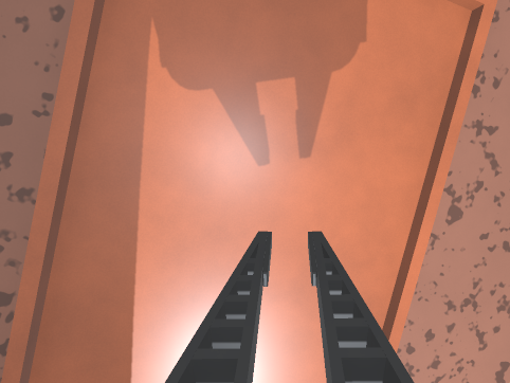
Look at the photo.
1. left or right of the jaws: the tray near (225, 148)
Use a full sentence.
To line up with the tray, the gripper must shift left.
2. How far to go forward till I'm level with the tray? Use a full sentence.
Moving straight along its axis, the tool tip reaches the level of the tray after 4.4 cm.
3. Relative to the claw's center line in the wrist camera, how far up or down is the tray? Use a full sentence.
For the arm to point straight at the tray, its up/down shift in the gripper's own frame is 3.0 cm up.
